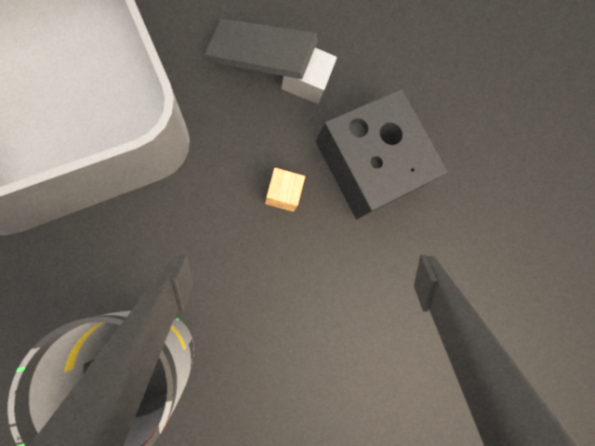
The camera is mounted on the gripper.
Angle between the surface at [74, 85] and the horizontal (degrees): 0
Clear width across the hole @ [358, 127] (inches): 0.8
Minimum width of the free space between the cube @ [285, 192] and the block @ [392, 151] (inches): 1.5
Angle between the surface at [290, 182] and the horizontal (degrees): 0
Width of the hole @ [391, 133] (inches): 1.0
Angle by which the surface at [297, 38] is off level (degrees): 20
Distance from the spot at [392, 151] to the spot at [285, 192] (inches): 4.5
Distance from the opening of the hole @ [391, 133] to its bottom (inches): 1.2
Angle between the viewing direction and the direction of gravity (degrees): 12
